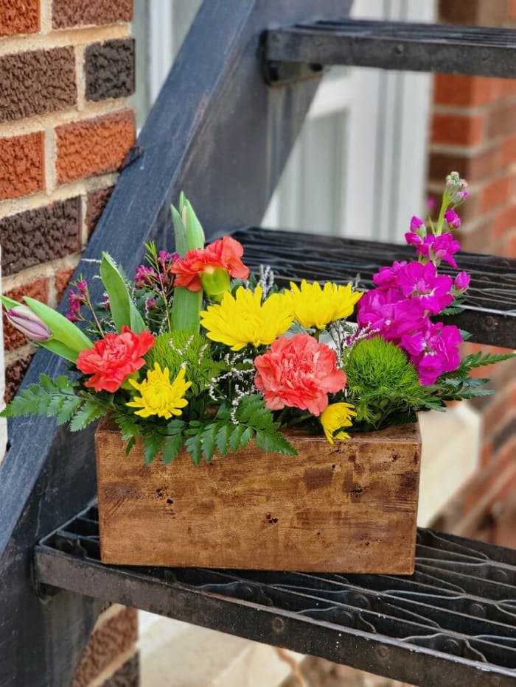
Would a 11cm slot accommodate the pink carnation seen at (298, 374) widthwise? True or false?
True
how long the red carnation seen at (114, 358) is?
69mm end to end.
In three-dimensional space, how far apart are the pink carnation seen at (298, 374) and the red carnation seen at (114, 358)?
Roughly 155mm in a straight line.
